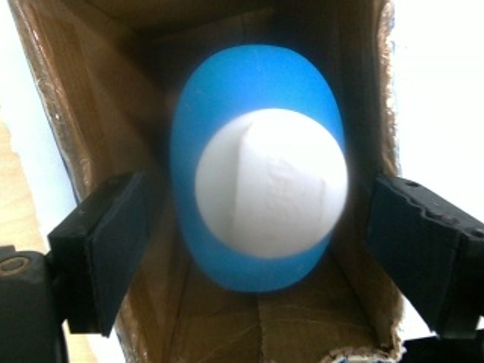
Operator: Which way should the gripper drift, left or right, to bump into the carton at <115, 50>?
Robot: left
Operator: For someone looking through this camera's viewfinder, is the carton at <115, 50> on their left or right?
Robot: left
